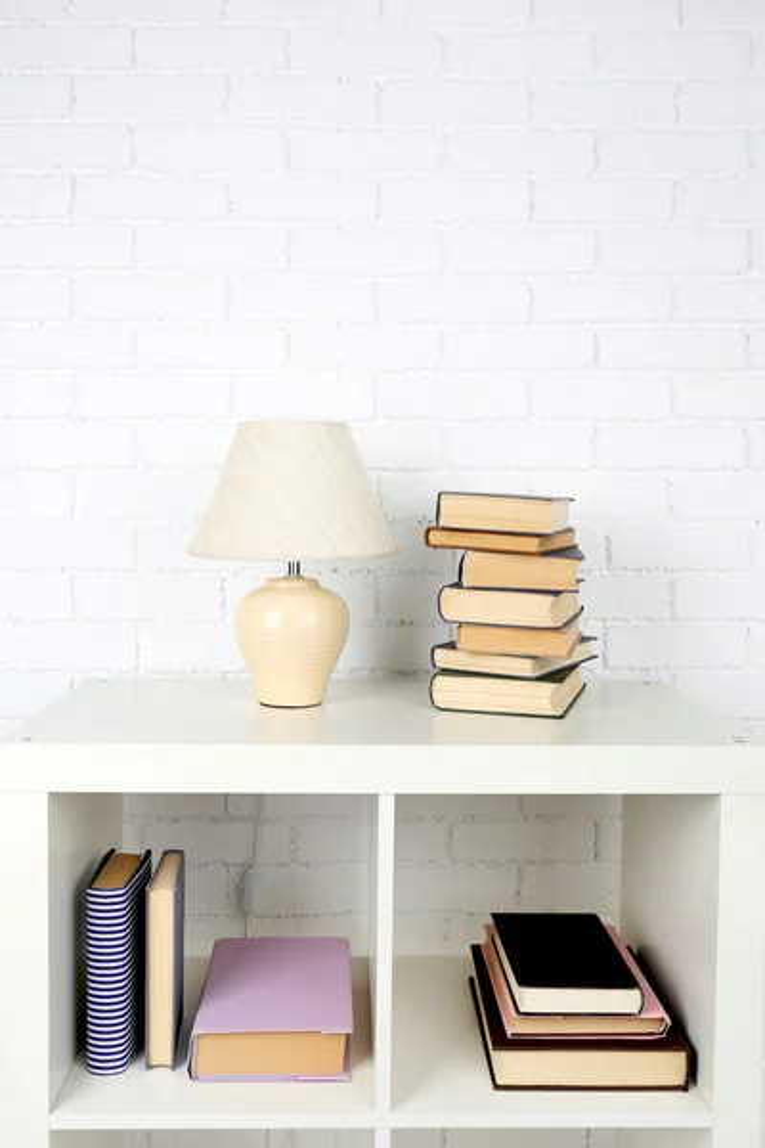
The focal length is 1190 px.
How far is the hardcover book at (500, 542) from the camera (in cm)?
156.4
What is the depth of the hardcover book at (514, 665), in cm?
158.1
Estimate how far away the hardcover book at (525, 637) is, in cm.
156.5
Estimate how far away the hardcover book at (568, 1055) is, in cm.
147.1
